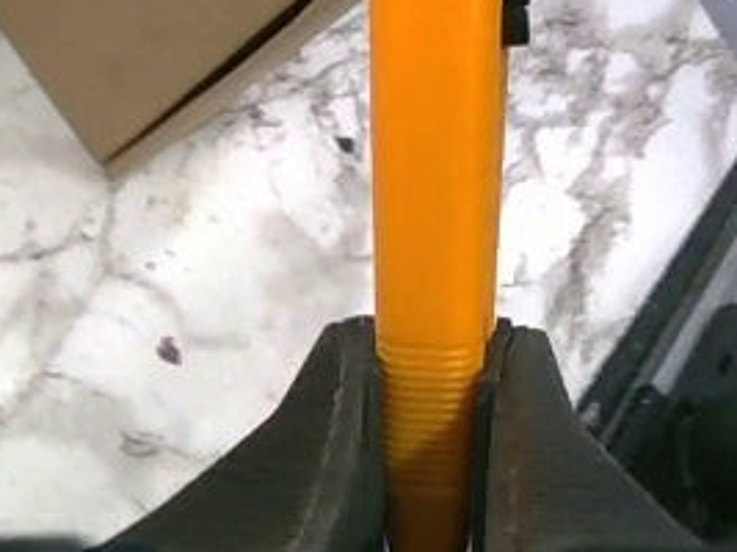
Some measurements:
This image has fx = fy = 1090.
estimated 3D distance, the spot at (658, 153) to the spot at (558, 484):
532 mm.
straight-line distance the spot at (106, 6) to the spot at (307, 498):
279 mm.
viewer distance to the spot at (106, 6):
338 mm.
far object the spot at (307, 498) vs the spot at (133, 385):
The spot at (133, 385).
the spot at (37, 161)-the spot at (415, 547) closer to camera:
The spot at (415, 547).
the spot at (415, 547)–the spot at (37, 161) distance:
272 mm.
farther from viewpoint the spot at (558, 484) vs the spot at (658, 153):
The spot at (658, 153).
